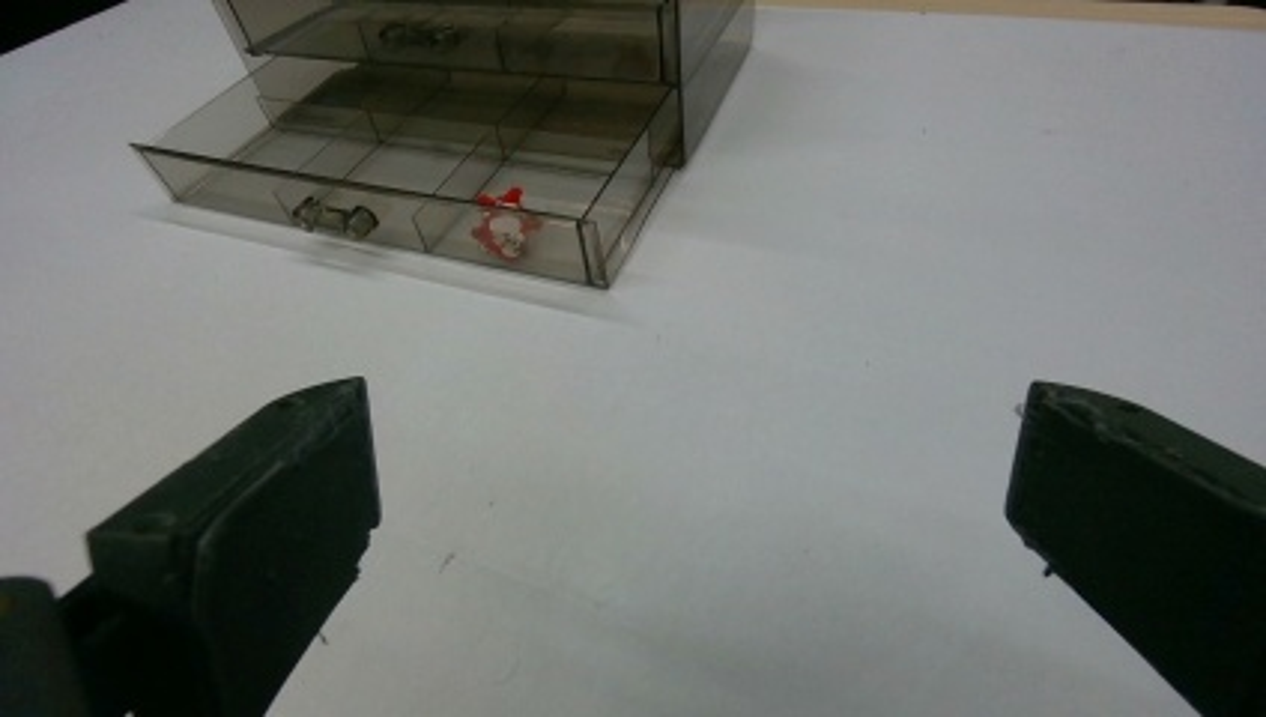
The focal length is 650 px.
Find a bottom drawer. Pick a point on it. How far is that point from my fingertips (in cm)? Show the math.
Where the fingertips would meet: pixel (683, 395), depth ≈ 11.2 cm
Bottom drawer: pixel (494, 171), depth ≈ 29.2 cm
Forward = object depth - fingertip depth = 29.2 - 11.2 = 18.0 cm
Right of the fingertips ≈ -7.1 cm
Down from the fingertips ≈ -9.0 cm
Straight-line distance = sqrt(forward^2 + right^2 + down^2) = sqrt(18.0^2 + (-7.1)^2 + (-9.0)^2) = 21.3 cm
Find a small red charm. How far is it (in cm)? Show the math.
Position in the image: (503, 231)
Edges: (479, 195), (523, 240)
Size in pixels = sqrt((523 - 479)^2 + (240 - 195)^2) = 63 px
Physical size ≈ 2.1 cm
Depth = focal length * physical size / size in pixels = 650 * 2.1 / 63 = 21.7 cm
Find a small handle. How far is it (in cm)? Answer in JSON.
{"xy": [350, 222], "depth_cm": 24.9}
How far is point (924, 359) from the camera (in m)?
0.200
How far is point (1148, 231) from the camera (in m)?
0.230
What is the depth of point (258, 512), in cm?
6.1
